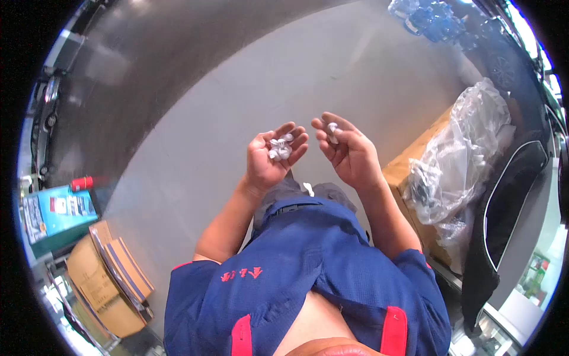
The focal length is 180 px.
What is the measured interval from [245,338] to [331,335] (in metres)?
0.089

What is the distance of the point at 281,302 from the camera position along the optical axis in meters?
0.171

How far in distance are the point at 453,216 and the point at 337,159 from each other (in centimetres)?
130.3

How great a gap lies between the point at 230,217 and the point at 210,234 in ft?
0.200

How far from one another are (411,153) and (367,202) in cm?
115.2

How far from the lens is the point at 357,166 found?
312 mm

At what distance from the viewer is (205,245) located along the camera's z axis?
34.9 centimetres

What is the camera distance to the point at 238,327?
0.412ft

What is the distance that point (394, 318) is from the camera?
124mm

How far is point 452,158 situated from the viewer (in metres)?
0.893

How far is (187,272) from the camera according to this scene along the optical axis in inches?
10.46

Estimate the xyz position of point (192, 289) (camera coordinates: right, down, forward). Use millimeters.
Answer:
(-161, 166, 214)

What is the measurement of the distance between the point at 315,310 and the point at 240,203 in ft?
0.859

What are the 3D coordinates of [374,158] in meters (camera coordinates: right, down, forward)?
(0.143, -0.045, 0.307)

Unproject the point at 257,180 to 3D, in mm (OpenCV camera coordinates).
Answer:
(-80, -5, 370)

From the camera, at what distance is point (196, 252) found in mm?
350

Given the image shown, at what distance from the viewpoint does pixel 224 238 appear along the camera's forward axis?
0.357 m
